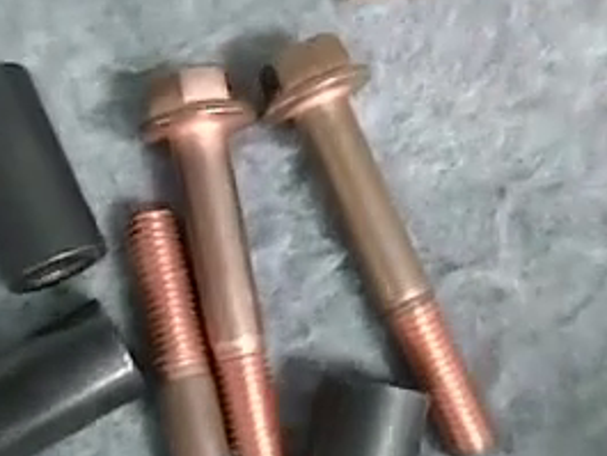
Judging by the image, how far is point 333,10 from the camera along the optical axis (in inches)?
7.66

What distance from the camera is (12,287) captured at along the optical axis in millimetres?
170

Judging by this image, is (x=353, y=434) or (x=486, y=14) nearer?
(x=353, y=434)

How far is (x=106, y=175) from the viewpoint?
184 mm

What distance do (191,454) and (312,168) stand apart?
0.055 meters

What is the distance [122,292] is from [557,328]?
0.077 meters

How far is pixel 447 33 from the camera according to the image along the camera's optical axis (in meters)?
0.195

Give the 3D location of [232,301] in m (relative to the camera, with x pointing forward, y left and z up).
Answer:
(0.172, 0.012, -0.012)

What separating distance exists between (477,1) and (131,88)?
6.5 centimetres

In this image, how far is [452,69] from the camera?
0.634 feet

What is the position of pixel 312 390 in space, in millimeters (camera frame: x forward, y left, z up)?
(177, -2, -28)

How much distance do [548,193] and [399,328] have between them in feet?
0.126

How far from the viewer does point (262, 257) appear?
18.2cm

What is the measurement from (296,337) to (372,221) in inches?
0.95

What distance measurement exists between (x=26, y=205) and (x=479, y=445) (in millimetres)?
85

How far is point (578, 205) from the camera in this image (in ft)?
0.618

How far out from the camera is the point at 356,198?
0.177 m

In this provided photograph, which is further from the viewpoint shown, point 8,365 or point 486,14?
point 486,14

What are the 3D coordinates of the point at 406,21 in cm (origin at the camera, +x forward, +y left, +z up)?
(19.5, -1.9, 3.7)

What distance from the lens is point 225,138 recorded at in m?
0.177
